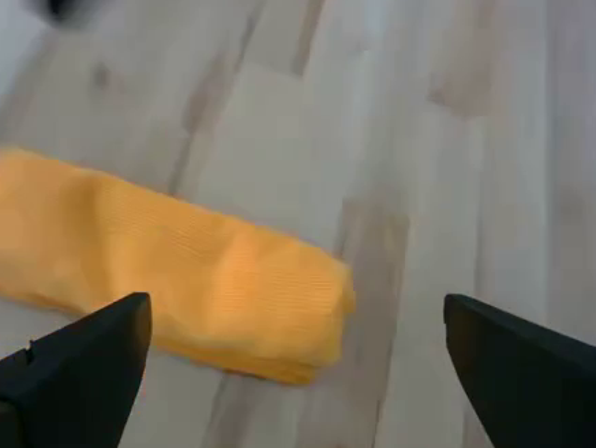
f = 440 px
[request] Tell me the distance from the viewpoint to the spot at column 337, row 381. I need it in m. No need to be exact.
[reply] 0.23 meters
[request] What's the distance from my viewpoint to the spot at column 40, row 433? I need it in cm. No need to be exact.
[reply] 6 centimeters
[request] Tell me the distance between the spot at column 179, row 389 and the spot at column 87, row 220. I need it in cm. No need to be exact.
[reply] 10 centimeters
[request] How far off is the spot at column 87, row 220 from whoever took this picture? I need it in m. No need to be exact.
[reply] 0.20 meters
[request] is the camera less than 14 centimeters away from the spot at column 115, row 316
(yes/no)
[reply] yes
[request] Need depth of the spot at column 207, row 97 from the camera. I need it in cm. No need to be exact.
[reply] 28 centimeters
